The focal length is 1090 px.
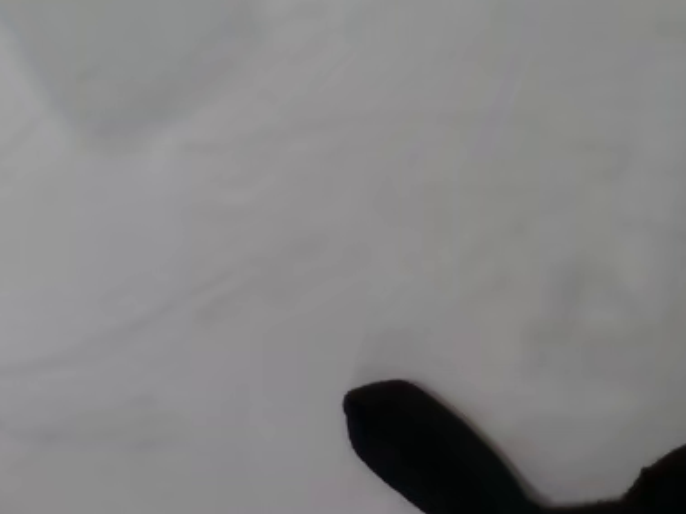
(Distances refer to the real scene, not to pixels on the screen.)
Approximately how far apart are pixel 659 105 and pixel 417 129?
4.5cm

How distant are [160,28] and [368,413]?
91 mm

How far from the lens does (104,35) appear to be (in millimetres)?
229

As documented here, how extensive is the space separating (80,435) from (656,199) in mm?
116

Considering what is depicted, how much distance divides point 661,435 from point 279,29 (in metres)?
0.106

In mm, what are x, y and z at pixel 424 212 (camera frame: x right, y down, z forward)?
(15, -8, 203)

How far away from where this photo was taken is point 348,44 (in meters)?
0.213

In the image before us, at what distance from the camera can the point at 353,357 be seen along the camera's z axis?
201 mm

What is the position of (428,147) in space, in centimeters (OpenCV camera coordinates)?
(1.6, -2.1, 20.5)

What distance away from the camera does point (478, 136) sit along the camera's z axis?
0.666 feet

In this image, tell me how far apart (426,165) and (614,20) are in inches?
1.73

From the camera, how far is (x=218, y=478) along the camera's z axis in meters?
0.204

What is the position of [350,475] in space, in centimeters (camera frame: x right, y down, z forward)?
(0.1, 3.9, 19.7)

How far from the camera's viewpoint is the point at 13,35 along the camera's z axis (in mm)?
234

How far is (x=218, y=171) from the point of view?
0.216 m

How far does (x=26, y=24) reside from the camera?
23.4 cm

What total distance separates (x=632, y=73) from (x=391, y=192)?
50 mm

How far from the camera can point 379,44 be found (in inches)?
8.34
